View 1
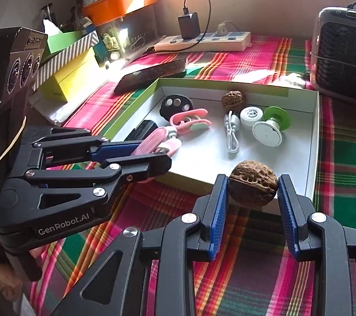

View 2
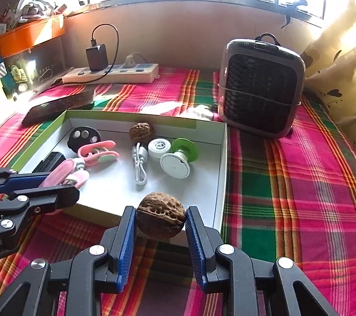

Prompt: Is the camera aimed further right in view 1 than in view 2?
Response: no

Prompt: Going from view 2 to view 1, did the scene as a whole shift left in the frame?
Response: no

